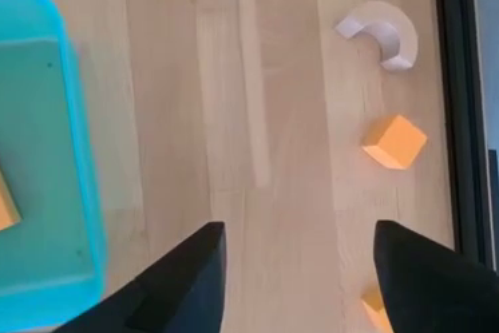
A graduated filter darkens the photo progressively toward its bottom edge. Which of the orange block located at (x=395, y=142) or the pale arch block located at (x=384, y=35) gets darkened more?
Answer: The orange block.
Which way, left or right, would I slide the gripper in a photo edit to move it toward the orange block located at (x=395, y=142)?
Answer: Right.
